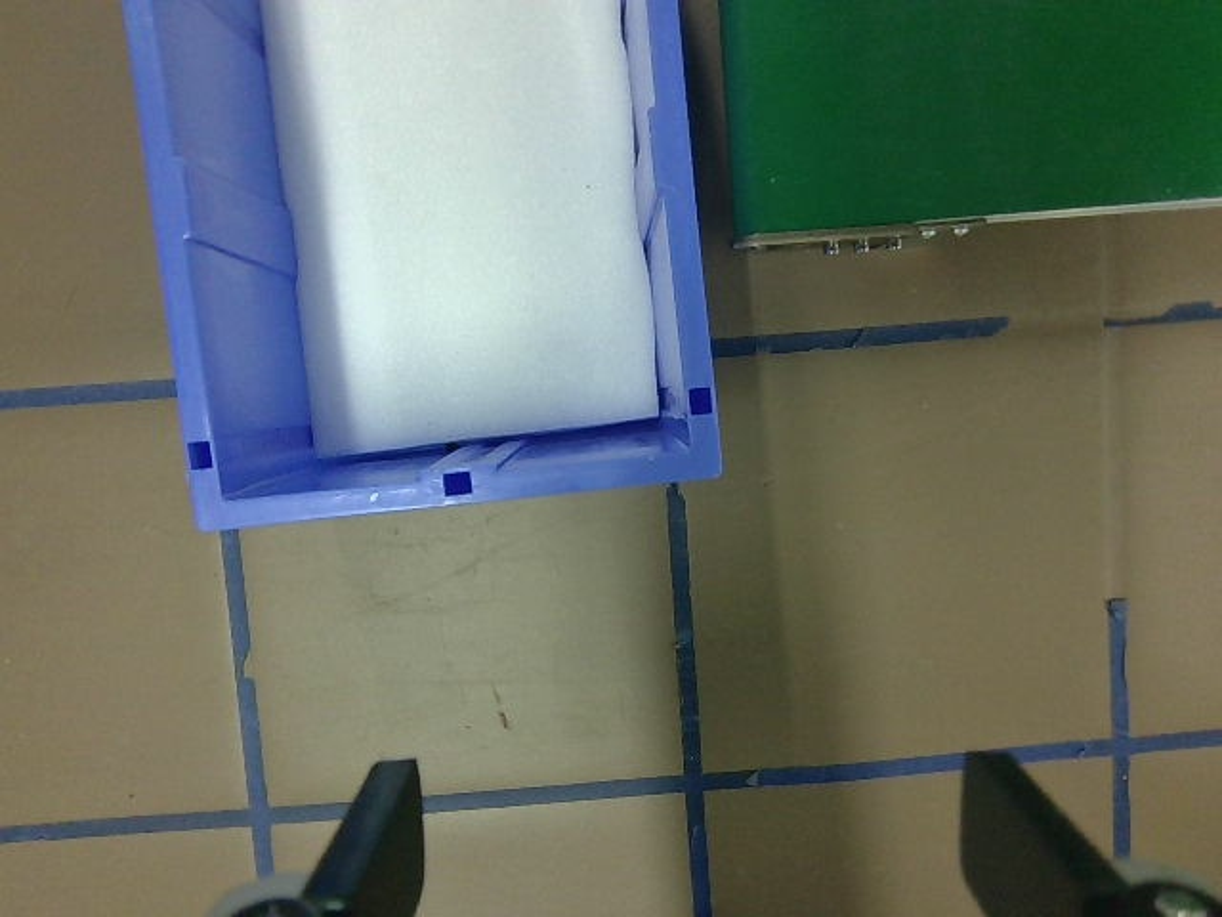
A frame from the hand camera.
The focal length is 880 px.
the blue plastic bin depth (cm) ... 35.6
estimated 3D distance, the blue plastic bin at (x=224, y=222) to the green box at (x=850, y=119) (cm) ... 26.9
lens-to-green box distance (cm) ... 39.0
